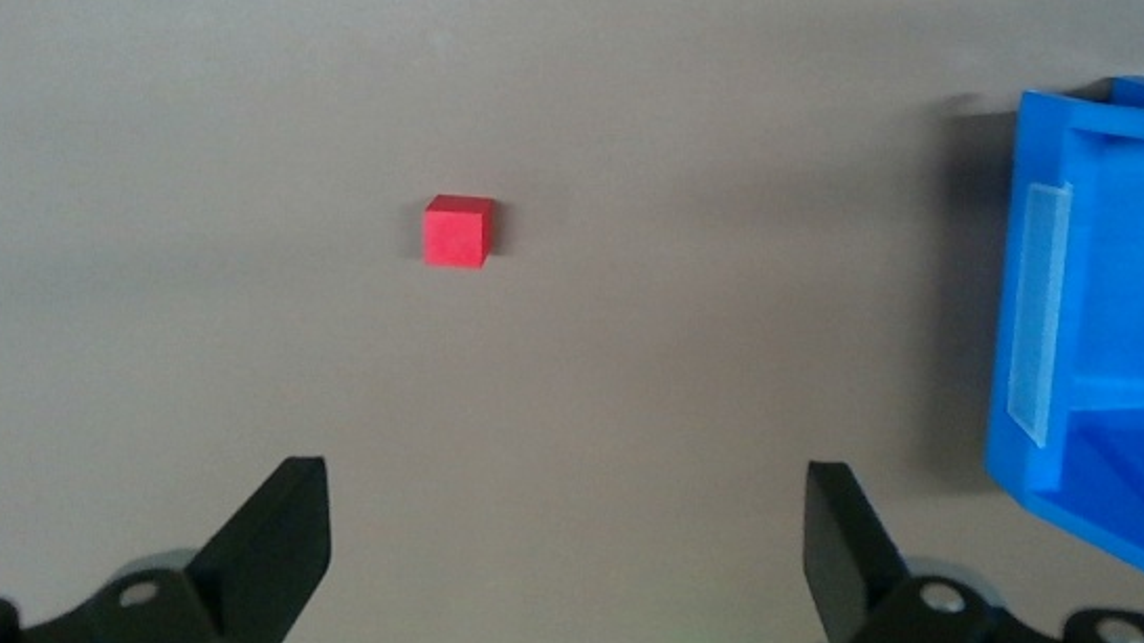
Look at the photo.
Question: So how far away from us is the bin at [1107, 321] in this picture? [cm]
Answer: Around 51.4 cm.

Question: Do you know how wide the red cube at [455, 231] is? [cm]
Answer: Around 4.1 cm.

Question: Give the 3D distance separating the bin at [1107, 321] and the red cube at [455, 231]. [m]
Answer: Around 0.414 m.

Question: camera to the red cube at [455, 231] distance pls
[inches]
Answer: Around 18.8 in.

